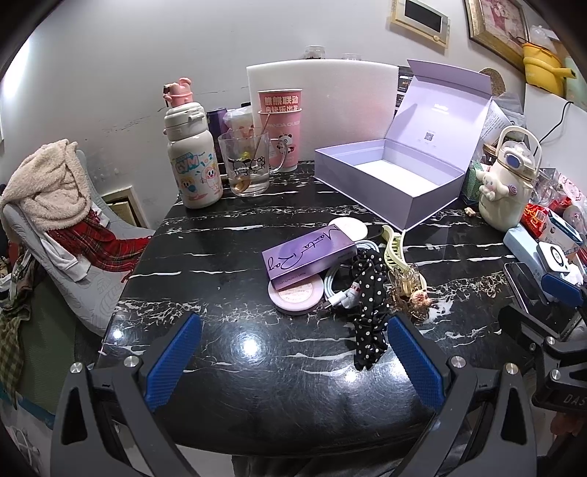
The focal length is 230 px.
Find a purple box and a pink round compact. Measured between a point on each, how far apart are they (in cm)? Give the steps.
Purple box: at (302, 257), depth ≈ 21.9 cm
Pink round compact: at (300, 297), depth ≈ 21.2 cm
Gap across the image ≈ 3.8 cm
Depth gap = 21.9 - 21.2 = 0.7 cm
Total distance = √(gap across the image² + depth gap²) = √(3.8² + 0.7²) = 3.9 cm
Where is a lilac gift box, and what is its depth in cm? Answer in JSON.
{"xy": [404, 176], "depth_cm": 43.0}
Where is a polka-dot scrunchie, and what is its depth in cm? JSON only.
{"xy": [369, 321], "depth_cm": 16.2}
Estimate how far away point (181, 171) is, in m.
0.313
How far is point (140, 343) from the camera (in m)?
0.181
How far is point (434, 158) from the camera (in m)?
0.382
